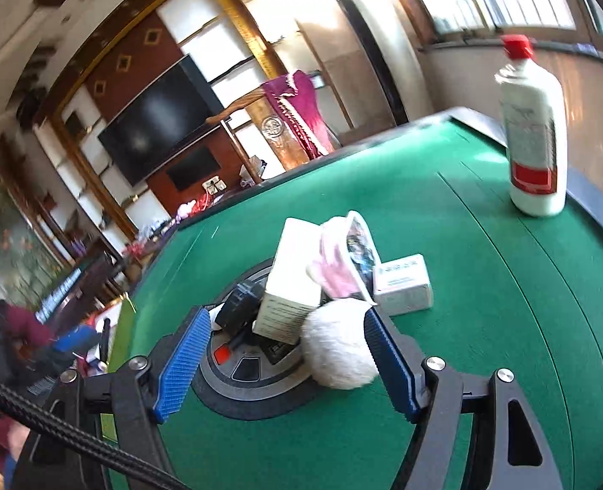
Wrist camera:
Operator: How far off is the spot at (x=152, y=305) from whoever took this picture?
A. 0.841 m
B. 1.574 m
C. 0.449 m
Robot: C
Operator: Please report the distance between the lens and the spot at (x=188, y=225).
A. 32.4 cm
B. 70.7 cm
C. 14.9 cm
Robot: B
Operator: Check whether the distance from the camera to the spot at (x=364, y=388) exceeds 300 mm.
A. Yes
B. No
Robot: B
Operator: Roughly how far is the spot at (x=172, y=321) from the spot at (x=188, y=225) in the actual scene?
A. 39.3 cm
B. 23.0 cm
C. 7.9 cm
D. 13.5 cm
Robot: A
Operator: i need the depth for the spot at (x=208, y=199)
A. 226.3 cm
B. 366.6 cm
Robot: A
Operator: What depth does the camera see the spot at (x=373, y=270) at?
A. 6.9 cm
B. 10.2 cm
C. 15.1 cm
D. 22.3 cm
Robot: D
